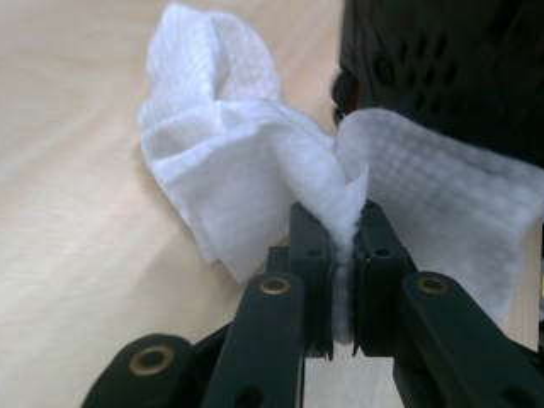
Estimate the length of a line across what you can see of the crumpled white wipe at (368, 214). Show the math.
Physical span ~ 11.8 cm
Endpoints: (145, 103), (513, 287)
Apparent span = sqrt((513 - 145)**2 + (287 - 103)**2) = 411 px
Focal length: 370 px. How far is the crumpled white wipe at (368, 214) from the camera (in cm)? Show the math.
Distance = focal length * physical span / apparent span = 370 * 11.8 / 411 = 10.6 cm
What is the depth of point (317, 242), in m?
0.082
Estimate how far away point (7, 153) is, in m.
0.115
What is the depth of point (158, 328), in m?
0.114
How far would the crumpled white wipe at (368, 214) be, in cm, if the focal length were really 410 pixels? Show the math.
Distance = focal length * physical span / apparent span = 410 * 11.8 / 411 = 11.8 cm
